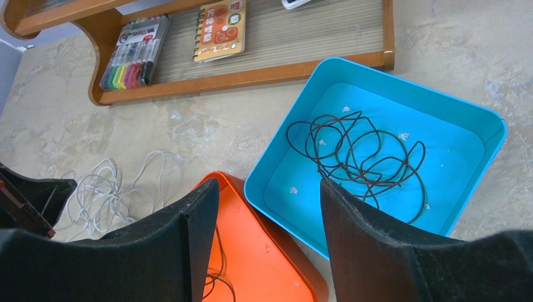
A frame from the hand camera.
### If a right-to-left scan line sweeps across the photo, does it pass the gripper after or before the notebook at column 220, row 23?
before

### If the blue tray at column 459, row 129 were pushed directly away from the centre of the photo, which way would it move in the image, right or left?
right

